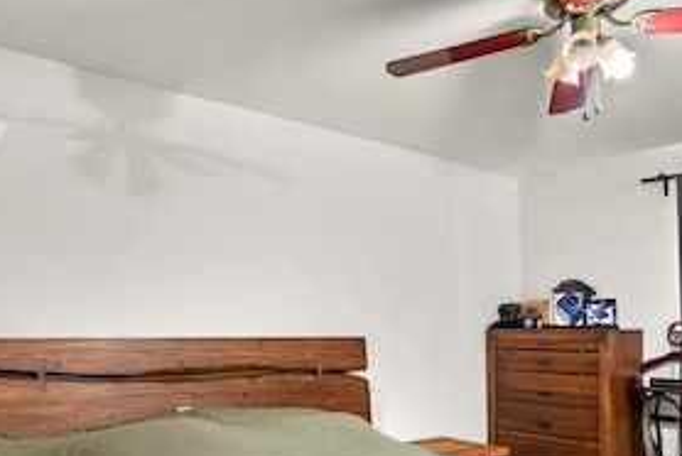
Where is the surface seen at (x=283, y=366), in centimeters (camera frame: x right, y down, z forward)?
(-32, 78, 389)

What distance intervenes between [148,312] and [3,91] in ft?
3.82

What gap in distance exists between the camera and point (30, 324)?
313cm

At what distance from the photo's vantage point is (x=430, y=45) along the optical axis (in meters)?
3.11

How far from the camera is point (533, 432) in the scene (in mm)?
4820

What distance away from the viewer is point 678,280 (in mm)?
4695

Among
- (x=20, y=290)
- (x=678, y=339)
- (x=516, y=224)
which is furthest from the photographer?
(x=516, y=224)

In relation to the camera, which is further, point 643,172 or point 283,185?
point 643,172

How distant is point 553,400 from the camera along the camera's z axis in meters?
4.73

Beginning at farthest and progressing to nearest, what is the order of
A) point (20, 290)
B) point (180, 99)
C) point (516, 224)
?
point (516, 224) → point (180, 99) → point (20, 290)

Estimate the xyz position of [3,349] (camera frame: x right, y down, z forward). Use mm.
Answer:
(-1420, 522, 2964)

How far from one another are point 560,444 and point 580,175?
76.5 inches

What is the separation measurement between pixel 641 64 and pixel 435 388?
8.01 ft

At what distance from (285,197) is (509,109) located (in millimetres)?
1323

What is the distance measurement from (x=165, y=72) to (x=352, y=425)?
6.28 feet

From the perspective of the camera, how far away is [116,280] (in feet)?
11.2

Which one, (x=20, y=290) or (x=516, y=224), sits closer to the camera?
(x=20, y=290)

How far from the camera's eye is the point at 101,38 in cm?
311

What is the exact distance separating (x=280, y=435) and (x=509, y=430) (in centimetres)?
244

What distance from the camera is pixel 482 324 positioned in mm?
5206

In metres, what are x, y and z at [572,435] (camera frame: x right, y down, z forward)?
(1.53, 1.38, 4.57)

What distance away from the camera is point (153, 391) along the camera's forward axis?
3336 millimetres
